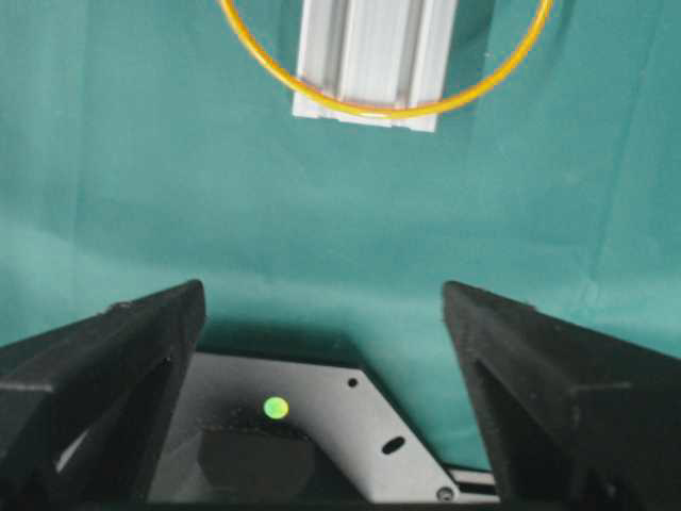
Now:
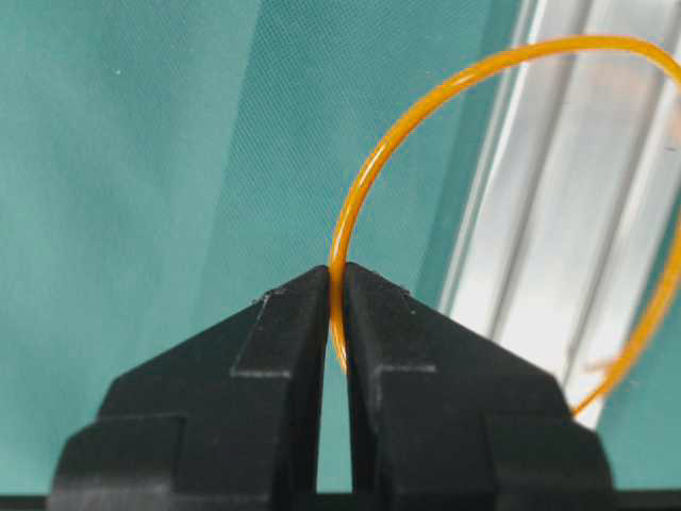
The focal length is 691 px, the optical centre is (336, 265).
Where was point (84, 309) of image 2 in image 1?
out of view
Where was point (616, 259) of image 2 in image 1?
out of view
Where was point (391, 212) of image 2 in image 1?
out of view
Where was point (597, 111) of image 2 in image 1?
out of view
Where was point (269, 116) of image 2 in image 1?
out of view
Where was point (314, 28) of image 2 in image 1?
out of view
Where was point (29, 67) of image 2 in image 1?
out of view
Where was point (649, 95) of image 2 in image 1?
out of view
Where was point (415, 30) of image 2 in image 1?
out of view
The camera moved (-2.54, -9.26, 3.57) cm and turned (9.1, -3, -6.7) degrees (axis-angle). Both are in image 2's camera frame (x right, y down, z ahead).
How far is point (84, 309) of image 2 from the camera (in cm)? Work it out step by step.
Match in image 1: out of view, so can't triangulate
Depth ≈ 26.9 cm
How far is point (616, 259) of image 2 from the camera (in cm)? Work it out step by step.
Match in image 1: out of view, so can't triangulate
Depth ≈ 23.2 cm
